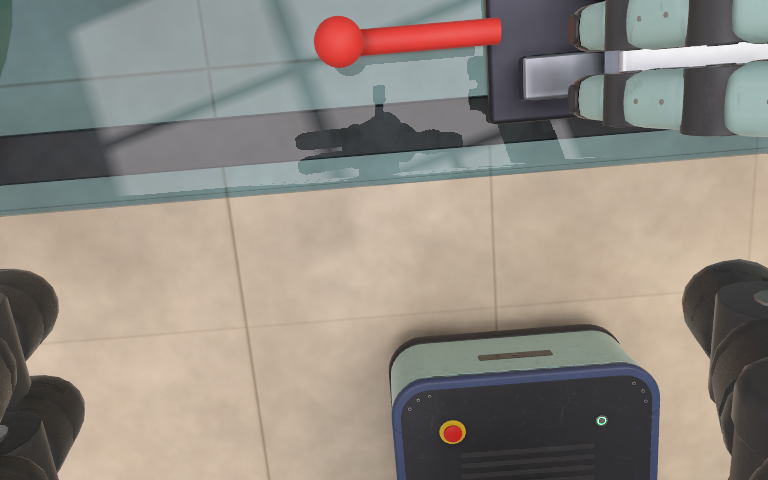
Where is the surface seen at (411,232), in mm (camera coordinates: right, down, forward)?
(58, -16, 1225)

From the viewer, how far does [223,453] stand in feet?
4.42

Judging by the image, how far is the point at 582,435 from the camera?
1.05 metres

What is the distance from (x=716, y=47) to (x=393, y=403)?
0.83 metres

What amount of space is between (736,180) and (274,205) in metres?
0.96

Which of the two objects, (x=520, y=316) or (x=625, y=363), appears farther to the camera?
(x=520, y=316)

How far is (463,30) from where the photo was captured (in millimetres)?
356

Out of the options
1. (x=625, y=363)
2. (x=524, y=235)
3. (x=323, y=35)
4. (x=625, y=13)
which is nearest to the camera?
(x=625, y=13)

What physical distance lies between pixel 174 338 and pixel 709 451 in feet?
4.13

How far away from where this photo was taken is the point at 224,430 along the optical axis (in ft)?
4.37

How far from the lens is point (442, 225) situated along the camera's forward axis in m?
1.22

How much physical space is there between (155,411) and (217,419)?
0.464ft

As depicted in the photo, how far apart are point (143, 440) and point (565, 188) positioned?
1.10 meters

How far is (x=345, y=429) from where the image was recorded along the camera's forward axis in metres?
1.33

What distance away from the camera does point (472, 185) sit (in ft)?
3.94

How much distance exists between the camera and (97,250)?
4.031 ft

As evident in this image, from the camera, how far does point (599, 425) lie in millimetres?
1044

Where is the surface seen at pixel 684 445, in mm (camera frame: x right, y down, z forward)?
(703, 481, 1352)

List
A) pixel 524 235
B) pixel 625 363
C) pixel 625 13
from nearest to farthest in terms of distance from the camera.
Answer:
pixel 625 13
pixel 625 363
pixel 524 235

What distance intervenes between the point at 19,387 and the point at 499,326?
121.2cm

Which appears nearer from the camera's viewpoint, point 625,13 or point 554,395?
point 625,13

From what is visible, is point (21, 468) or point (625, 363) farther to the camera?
point (625, 363)

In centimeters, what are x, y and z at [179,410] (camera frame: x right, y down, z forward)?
(-46.7, 38.9, 131.9)
